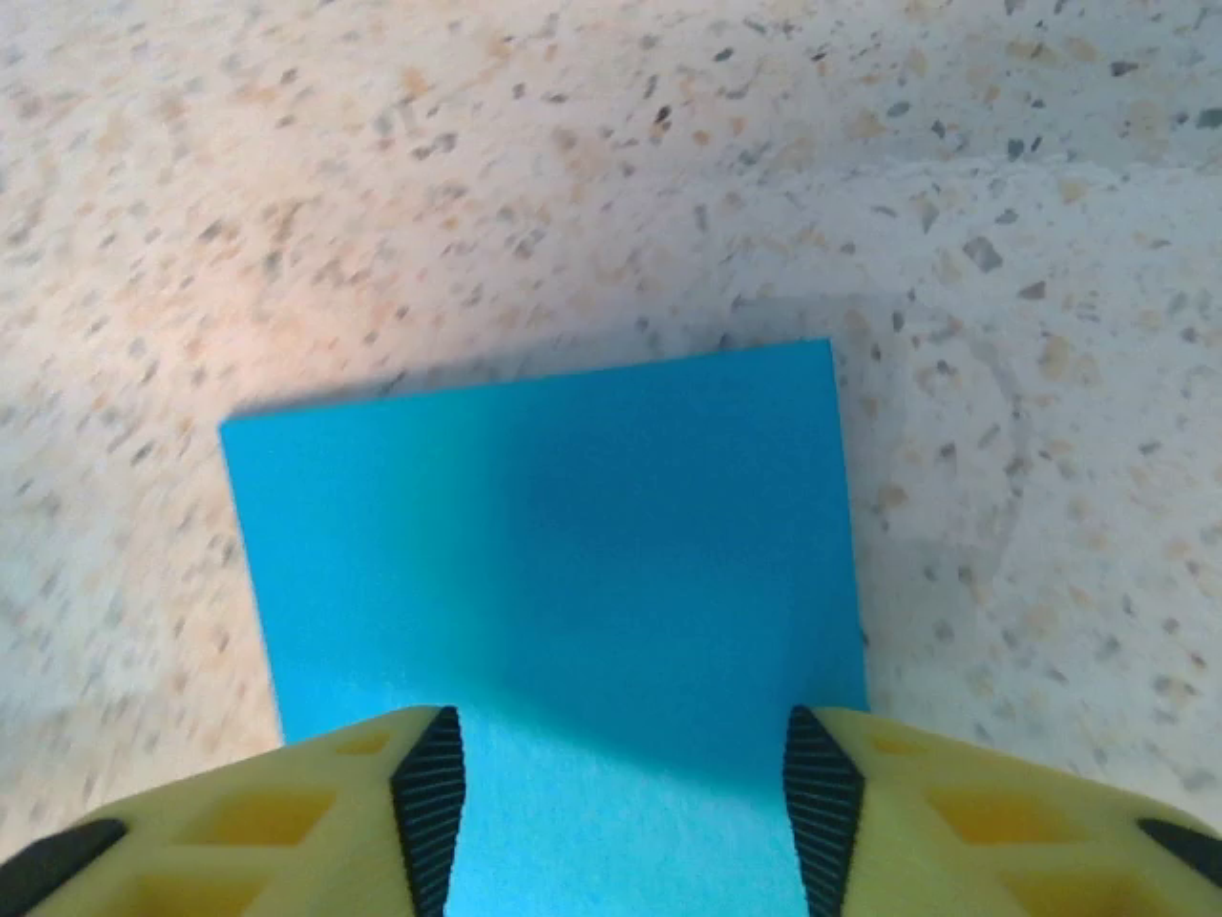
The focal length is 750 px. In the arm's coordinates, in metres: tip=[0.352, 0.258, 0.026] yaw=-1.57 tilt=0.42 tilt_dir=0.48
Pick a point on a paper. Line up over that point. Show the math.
Paper: at (554, 554)
Spot straight below the gripper: (646, 696)
Error right in the picture: about -0.014 m
Error up in the picture: about 0.020 m
Picture right, in the arm's axes = (cos(yaw), sin(yaw)) = (cos(-1.57), sin(-1.57)) = (0.001, -1.000)
Picture up, in the arm's axes = (-sin(yaw), cos(yaw)) = (1.000, 0.001)
Move = error right * picture right + error up * picture up = -0.014 * (0.001, -1.000) + 0.020 * (1.000, 0.001) = (0.020, 0.014) m
New position = tip + move = (0.352, 0.258) + (0.020, 0.014) = (0.372, 0.272) m
Distance to move = sqrt(0.020^2 + 0.014^2) = 0.024 m
Lined up already (within 0.02 m)? 0.024 >= 0.02, so no
